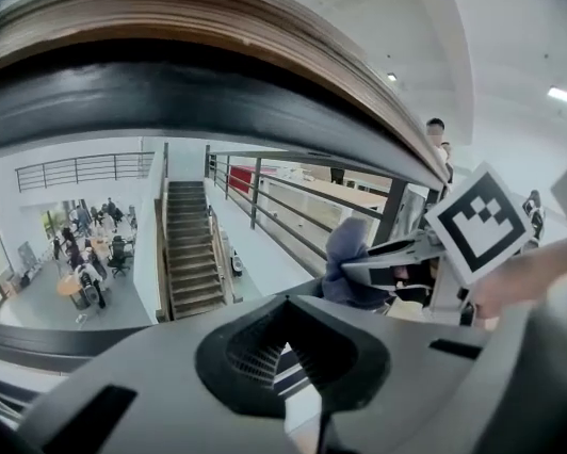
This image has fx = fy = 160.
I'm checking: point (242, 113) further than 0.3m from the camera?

no

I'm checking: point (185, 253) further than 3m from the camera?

yes

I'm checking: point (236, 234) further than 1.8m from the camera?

yes

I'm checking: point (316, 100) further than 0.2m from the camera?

no

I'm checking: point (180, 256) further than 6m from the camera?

no

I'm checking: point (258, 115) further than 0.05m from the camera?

yes

